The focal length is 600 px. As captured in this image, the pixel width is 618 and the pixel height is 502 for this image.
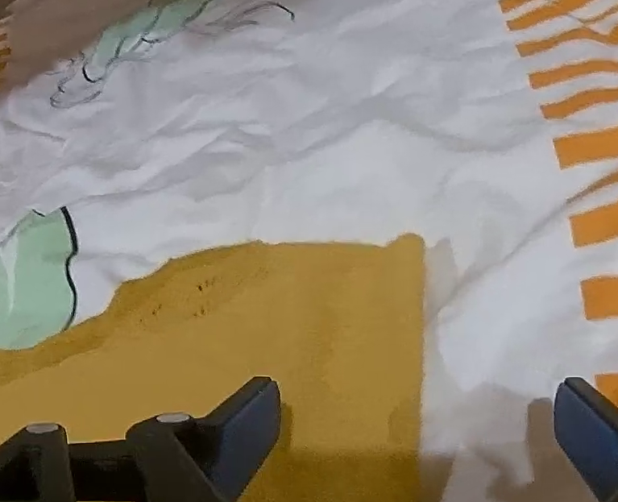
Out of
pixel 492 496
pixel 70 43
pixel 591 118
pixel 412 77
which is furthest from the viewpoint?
pixel 70 43

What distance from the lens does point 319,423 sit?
0.589 ft

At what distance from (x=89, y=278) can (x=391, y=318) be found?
0.597ft

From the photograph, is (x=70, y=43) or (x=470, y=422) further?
(x=70, y=43)

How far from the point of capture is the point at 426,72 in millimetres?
304

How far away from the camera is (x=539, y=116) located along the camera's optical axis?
0.242 metres

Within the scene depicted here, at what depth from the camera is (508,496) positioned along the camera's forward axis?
0.471 ft

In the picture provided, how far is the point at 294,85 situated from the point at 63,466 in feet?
1.045

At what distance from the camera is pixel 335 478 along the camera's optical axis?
163 mm

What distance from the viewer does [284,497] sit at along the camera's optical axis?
0.166 meters

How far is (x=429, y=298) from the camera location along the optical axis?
20.2 centimetres

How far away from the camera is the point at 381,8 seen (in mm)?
385

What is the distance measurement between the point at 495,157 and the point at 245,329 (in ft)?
0.397

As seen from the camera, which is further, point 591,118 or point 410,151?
point 410,151

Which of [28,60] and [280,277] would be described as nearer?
[280,277]

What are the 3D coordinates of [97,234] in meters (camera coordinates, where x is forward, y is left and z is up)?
(0.327, 0.120, 0.009)

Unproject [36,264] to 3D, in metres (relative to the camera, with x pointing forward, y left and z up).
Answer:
(0.339, 0.166, -0.008)

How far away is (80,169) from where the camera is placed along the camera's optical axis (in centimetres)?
44.1

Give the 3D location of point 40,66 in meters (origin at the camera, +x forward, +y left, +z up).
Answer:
(0.829, 0.420, 0.275)

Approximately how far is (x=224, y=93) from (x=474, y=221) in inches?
9.61

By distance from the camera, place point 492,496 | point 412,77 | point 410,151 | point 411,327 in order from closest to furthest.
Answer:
point 492,496 < point 411,327 < point 410,151 < point 412,77

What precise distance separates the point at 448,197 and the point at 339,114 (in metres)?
0.106

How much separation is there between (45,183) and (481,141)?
371mm
